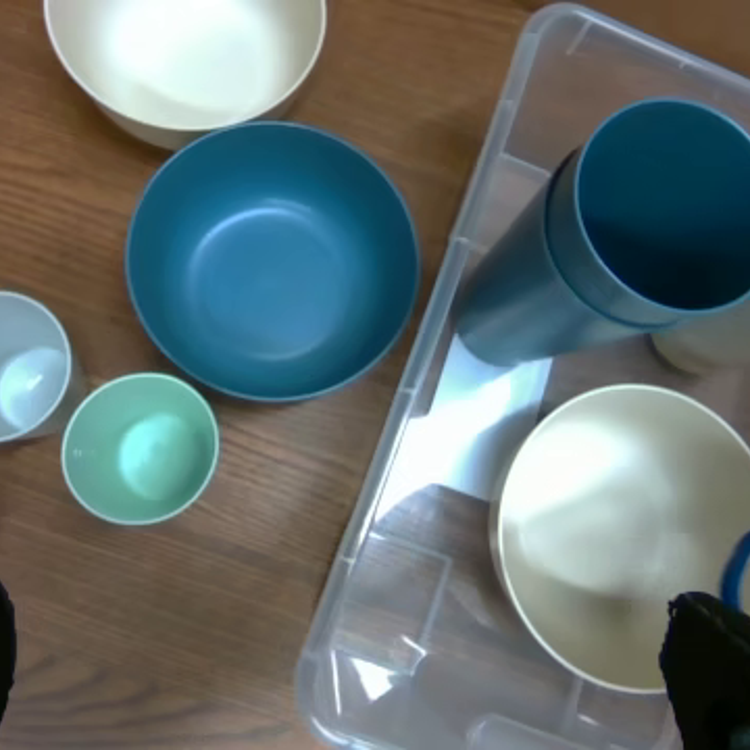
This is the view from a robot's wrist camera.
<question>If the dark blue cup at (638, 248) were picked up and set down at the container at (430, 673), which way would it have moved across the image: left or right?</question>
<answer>Left.</answer>
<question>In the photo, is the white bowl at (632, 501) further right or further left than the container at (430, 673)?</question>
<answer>Right.</answer>
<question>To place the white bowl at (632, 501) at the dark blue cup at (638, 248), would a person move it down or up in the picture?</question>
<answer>Up.</answer>
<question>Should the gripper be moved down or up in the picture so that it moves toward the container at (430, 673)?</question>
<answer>Down.</answer>
